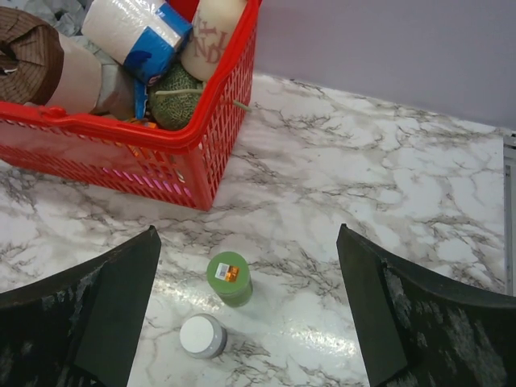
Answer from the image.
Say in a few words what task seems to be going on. Picking up small objects from a table
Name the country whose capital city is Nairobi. Nairobi is the capital city of Kenya.
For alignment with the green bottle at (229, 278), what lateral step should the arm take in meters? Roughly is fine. 0.03 left
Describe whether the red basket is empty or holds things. The red basket is filled with various items.
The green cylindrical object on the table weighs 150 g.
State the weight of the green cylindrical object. The green cylindrical object weighs 150 g.
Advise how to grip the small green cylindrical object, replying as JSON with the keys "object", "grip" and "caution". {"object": "small green cylindrical object", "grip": "close the jaws evenly around its sides", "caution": "avoid knocking the white-topped cylinder next to it"}
